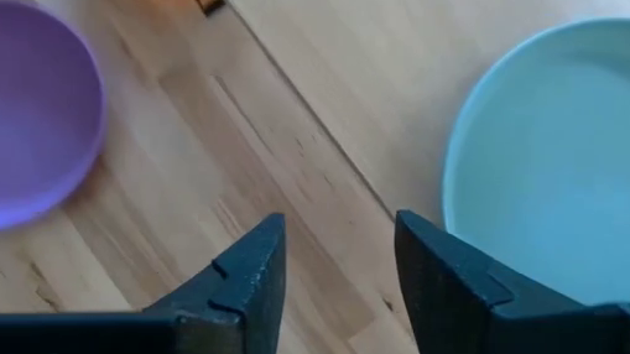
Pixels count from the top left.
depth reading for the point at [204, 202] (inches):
13.9
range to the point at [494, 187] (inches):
8.5
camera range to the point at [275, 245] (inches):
3.3
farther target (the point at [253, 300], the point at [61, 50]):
point at [61, 50]
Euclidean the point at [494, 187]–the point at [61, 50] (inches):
14.2
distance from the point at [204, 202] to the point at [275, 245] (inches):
11.2
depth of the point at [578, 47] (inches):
8.4
